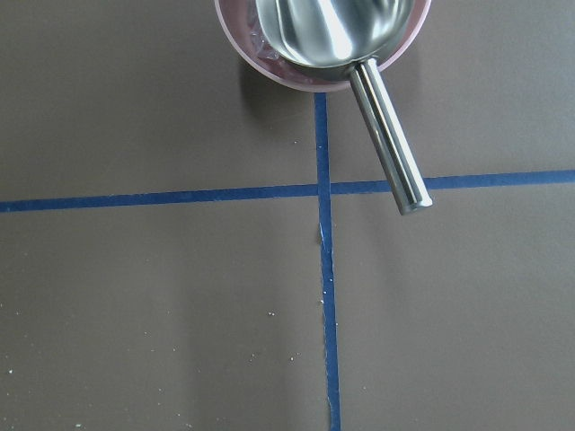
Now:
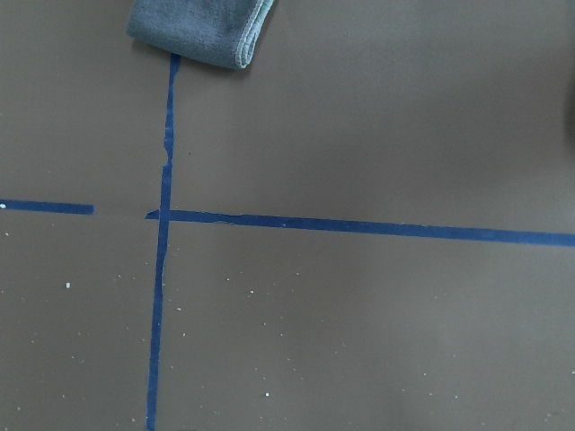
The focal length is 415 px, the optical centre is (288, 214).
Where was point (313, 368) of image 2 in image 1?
[48, 341]
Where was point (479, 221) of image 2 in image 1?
[177, 185]
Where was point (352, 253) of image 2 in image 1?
[71, 228]
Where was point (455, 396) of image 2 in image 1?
[174, 349]
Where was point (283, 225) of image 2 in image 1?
[8, 209]
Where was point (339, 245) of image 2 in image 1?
[59, 222]
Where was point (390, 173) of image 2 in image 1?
[96, 149]
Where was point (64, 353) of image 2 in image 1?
out of view
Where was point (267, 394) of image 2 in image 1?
[10, 371]
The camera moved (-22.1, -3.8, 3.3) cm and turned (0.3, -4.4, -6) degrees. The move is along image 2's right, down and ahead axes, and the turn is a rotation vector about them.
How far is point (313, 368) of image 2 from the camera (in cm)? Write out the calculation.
Match in image 1: (48, 341)
Lens distortion: small
With the camera's turn undone = (48, 341) rotated by (-0.3, 4.4, 6) degrees = (77, 315)
Parallax in x = 77 − 313 = -236 px
Pixels from centre = 77 − 288 = -211 px
Depth = (focal length × move right − pixels from centre × move ahead) / parallax = (415 × (-22.1) − (-211) × 3.3) / (-236) = (-9171.5 − (-696.3)) / (-236) = -8475.2 / (-236) = 35.9 cm
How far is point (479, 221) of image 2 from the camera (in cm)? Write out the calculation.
Match in image 1: (177, 185)
Lens distortion: small
With the camera's turn undone = (177, 185) rotated by (-0.3, 4.4, 6) degrees = (214, 178)
Parallax in x = 214 − 479 = -265 px
Pixels from centre = 214 − 288 = -74 px
Depth = (focal length × move right − pixels from centre × move ahead) / parallax = (415 × (-22.1) − (-74) × 3.3) / (-265) = (-9171.5 − (-244.2)) / (-265) = -8927.3 / (-265) = 33.7 cm
